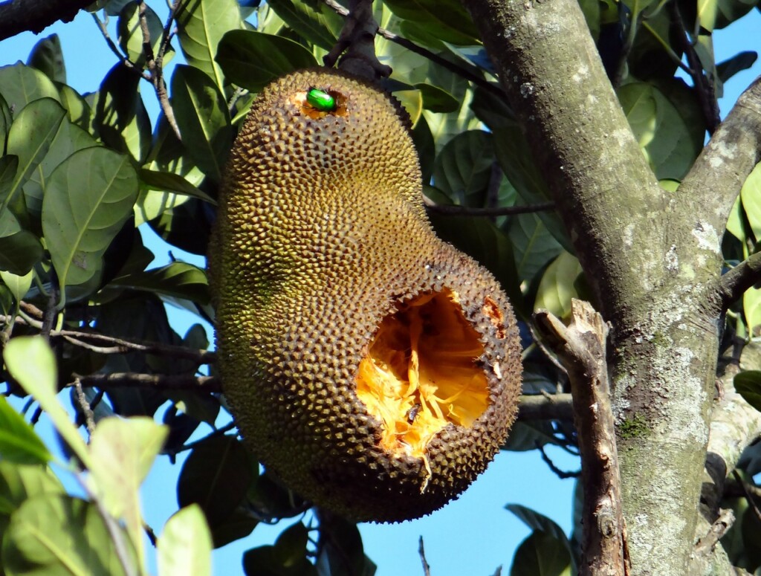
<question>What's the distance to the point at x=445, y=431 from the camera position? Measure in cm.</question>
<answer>110.1 centimetres.</answer>
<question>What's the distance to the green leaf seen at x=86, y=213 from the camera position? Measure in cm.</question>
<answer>120.5 centimetres.</answer>
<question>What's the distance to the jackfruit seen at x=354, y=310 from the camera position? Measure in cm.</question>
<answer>111.0 centimetres.</answer>
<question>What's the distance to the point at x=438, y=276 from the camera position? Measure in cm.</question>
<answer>113.1 centimetres.</answer>
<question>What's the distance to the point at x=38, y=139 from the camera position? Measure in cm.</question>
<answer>119.1 centimetres.</answer>
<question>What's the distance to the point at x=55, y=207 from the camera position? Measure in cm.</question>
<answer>120.2 centimetres.</answer>
